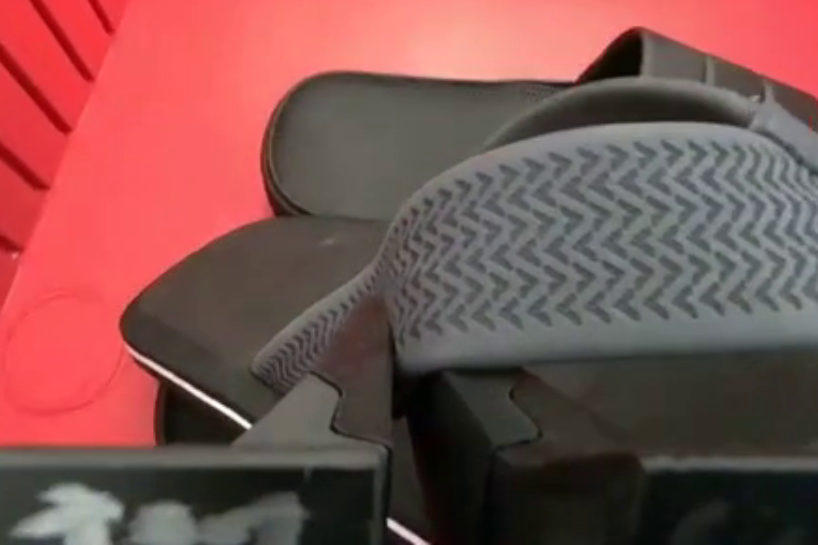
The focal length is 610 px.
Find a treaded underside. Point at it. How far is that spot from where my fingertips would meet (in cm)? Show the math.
Where the fingertips would meet: pixel (393, 319), depth ≈ 10.9 cm
Treaded underside: pixel (618, 240), depth ≈ 8.1 cm
Ahead = object depth - fingertip depth = 8.1 - 10.9 = -2.8 cm
Right of the fingertips ≈ 2.8 cm
Down from the fingertips ≈ -1.5 cm
Straight-line distance = sqrt(ahead^2 + right^2 + down^2) = sqrt((-2.8)^2 + 2.8^2 + (-1.5)^2) = 4.2 cm
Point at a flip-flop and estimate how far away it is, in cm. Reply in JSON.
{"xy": [367, 132], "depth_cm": 25.8}
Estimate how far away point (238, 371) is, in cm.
16.6
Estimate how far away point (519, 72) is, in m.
0.29
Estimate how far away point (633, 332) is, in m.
0.08
